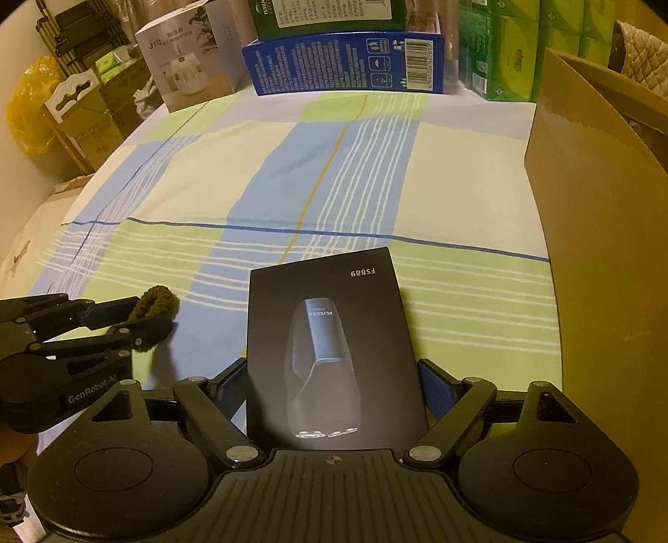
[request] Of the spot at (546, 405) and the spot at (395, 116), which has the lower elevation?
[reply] The spot at (395, 116)
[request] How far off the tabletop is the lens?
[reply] 179 mm
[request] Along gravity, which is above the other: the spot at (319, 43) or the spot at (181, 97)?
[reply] The spot at (319, 43)
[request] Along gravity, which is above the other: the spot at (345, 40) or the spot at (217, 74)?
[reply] The spot at (345, 40)
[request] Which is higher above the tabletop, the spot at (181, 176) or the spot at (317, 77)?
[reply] The spot at (317, 77)
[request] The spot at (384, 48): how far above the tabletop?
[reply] 65 mm
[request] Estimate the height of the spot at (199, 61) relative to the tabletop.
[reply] 80 mm
